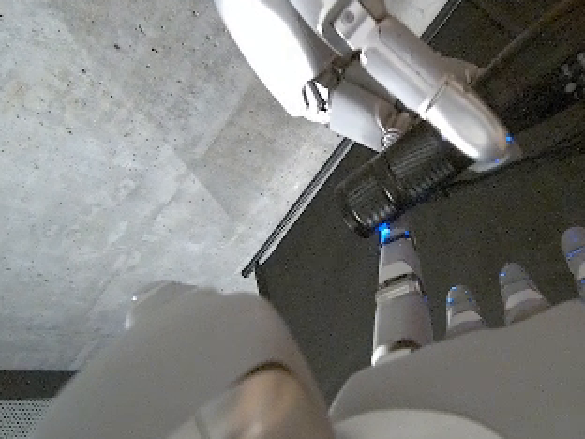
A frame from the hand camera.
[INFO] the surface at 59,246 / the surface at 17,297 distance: 18.2 centimeters
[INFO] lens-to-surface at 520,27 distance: 64.2 centimeters
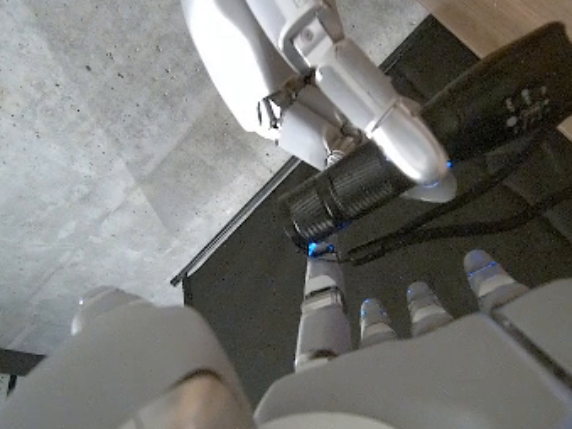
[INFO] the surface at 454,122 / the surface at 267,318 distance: 68.5 centimeters
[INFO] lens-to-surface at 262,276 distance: 87.2 centimeters
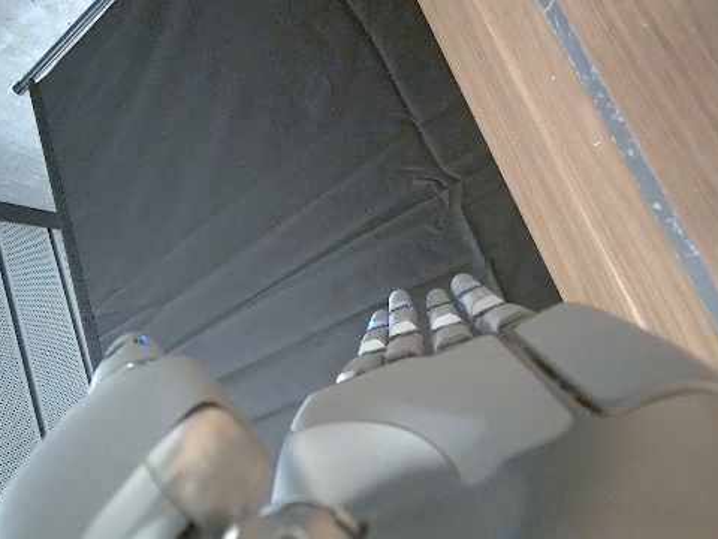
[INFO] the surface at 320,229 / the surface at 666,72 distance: 44.4 centimeters
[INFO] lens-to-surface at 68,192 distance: 75.5 centimeters
